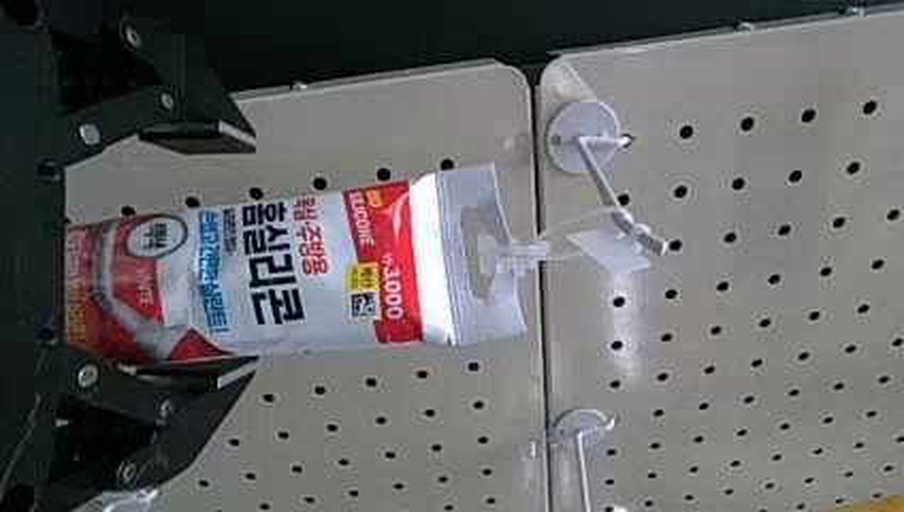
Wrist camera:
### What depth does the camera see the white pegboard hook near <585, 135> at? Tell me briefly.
Depth: 20.7 cm.

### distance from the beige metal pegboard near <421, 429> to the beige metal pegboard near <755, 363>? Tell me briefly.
About 20.7 cm.

